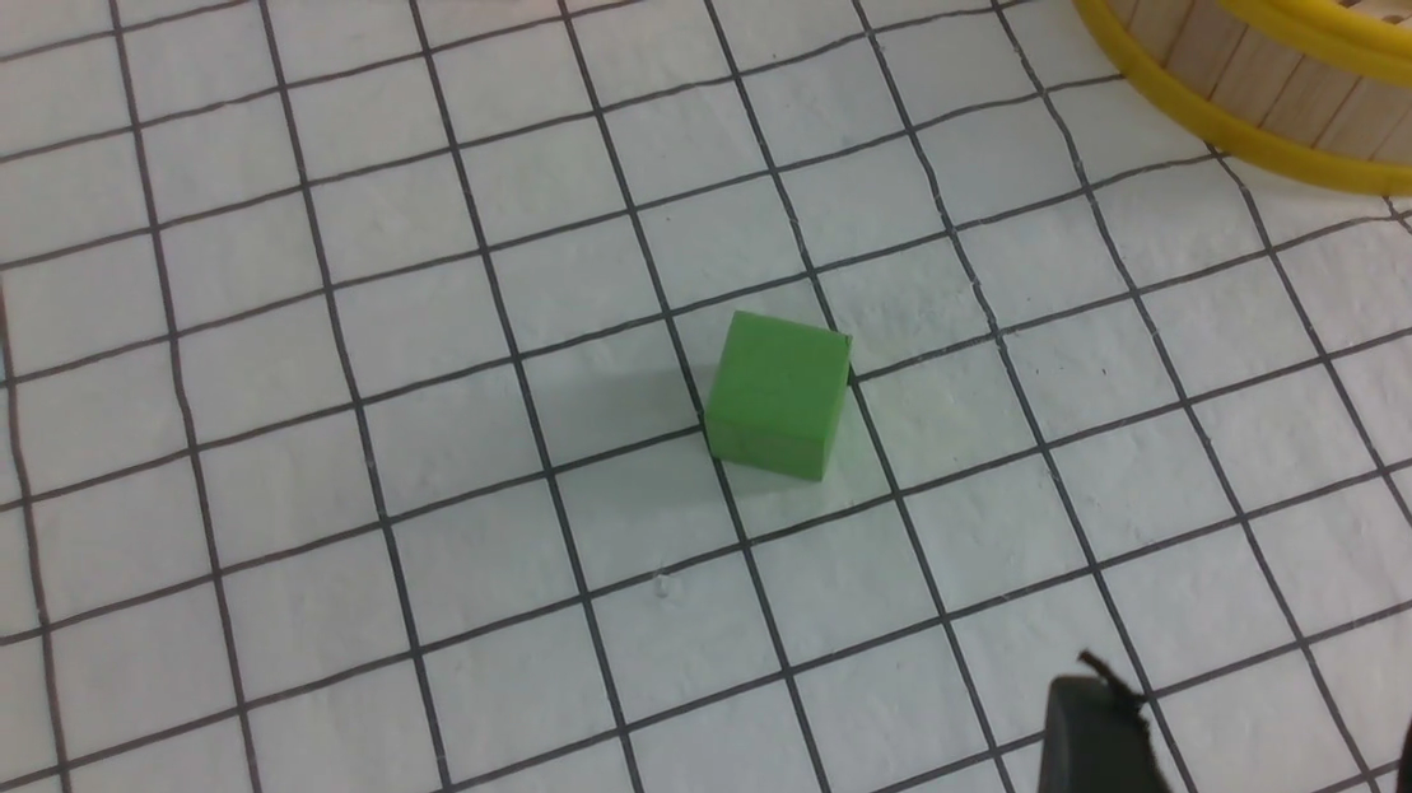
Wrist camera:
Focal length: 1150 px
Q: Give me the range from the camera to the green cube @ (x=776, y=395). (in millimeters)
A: Roughly 316 millimeters from the viewpoint.
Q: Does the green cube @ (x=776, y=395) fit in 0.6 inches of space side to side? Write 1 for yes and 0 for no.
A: 0
